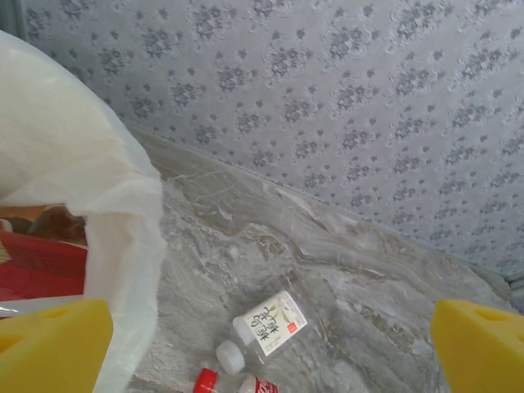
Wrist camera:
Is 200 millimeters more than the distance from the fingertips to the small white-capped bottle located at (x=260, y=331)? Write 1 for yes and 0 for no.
0
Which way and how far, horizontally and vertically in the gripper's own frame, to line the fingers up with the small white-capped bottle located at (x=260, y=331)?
11 millimeters to the left, 272 millimeters down
